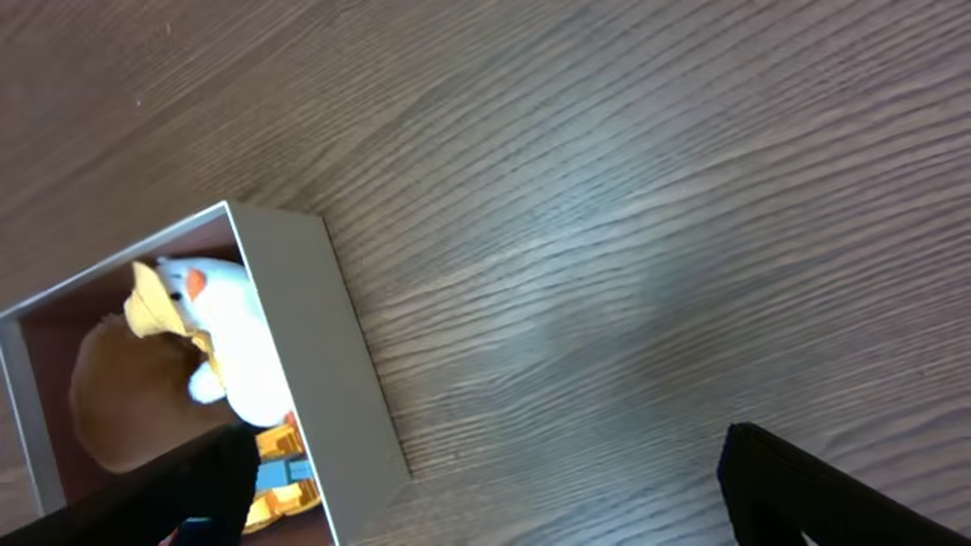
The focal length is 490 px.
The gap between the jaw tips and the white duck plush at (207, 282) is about 27 cm.
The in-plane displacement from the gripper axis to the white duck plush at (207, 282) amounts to 17 cm to the left and 6 cm down.
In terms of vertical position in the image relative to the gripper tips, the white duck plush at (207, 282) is further up.
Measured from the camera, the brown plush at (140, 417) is 30 cm away.
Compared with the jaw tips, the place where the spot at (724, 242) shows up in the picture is higher.
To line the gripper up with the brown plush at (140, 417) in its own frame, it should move 21 cm to the left and 13 cm down.
